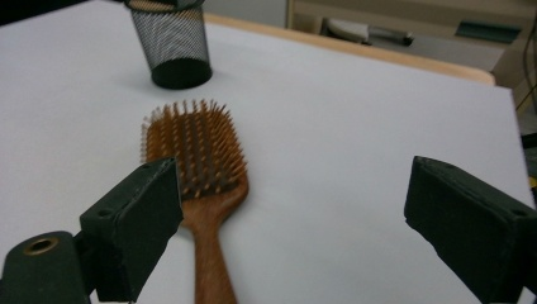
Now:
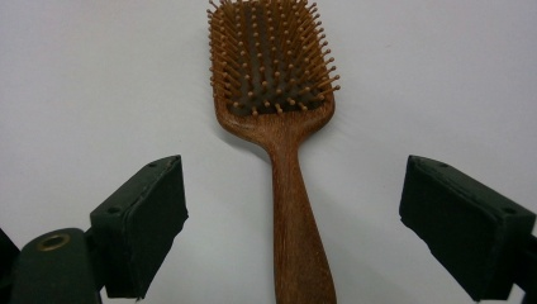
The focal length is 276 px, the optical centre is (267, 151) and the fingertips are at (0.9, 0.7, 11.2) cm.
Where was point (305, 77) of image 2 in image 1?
[220, 166]
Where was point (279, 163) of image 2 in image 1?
[200, 239]
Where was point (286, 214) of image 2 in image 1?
[205, 285]
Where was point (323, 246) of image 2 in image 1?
out of view
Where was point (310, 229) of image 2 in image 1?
[227, 296]
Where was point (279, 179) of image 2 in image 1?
[199, 254]
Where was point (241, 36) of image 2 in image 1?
[164, 140]
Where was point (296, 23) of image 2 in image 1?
[209, 127]
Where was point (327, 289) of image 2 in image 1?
out of view
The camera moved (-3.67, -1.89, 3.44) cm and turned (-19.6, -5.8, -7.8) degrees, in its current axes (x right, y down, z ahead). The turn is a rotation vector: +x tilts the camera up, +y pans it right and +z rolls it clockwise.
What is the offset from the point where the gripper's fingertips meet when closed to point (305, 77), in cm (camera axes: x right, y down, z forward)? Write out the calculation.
Same point in image 1: (220, 166)
Lens distortion: small
Corrected for the turn = (220, 166) rotated by (19.6, 5.8, 7.8) degrees = (252, 65)
Shift in x = 252 - 305 = -53 px
Pixels from centre = 252 - 267 = -15 px
Depth = (focal length · move right - pixels from centre · move ahead) / shift = (276 · (-3.67) - (-15) · 3.44) / (-53) = (-1012.92 - (-51.6)) / (-53) = -961.32 / (-53) = 18.1 cm
Right of the camera = (x - centre x) · depth / focal length = (305 - 267) · 18.1 / 276 = 2.5 cm
Down from the camera = (y - centre y) · depth / focal length = (77 - 151) · 18.1 / 276 = -4.9 cm
From the fingertips = (right, down, depth) - fingertips = (2.5, -4.9, 18.1) - (0.9, 0.7, 11.2) = (1.6, -5.6, 6.9) cm
Between the fingers? no
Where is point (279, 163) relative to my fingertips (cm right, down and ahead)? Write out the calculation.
Same point in image 1: (200, 239)
Lens distortion: small
Corrected for the turn = (200, 239) rotated by (19.6, 5.8, 7.8) degrees = (227, 134)
Shift in x = 227 - 279 = -52 px
Pixels from centre = 227 - 267 = -40 px
Depth = (focal length · move right - pixels from centre · move ahead) / shift = (276 · (-3.67) - (-40) · 3.44) / (-52) = (-1012.92 - (-137.6)) / (-52) = -875.32 / (-52) = 16.8 cm
Right of the camera = (x - centre x) · depth / focal length = (279 - 267) · 16.8 / 276 = 0.7 cm
Down from the camera = (y - centre y) · depth / focal length = (163 - 151) · 16.8 / 276 = 0.7 cm
From the fingertips = (right, down, depth) - fingertips = (0.7, 0.7, 16.8) - (0.9, 0.7, 11.2) = (-0.2, 0.0, 5.6) cm
Between the fingers? no
